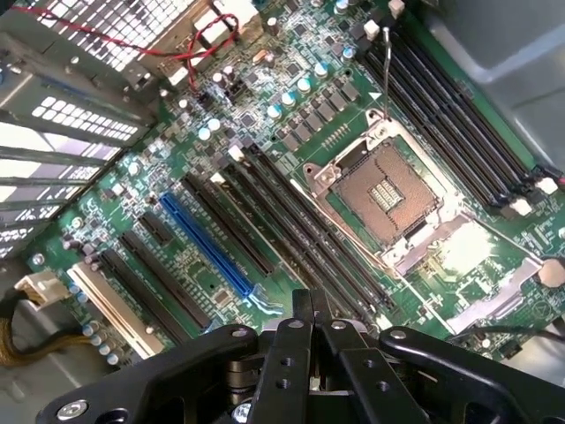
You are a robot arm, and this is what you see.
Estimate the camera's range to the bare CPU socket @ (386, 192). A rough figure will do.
Around 237 millimetres
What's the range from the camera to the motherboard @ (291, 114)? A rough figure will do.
Around 237 millimetres
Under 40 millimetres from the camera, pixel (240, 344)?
No
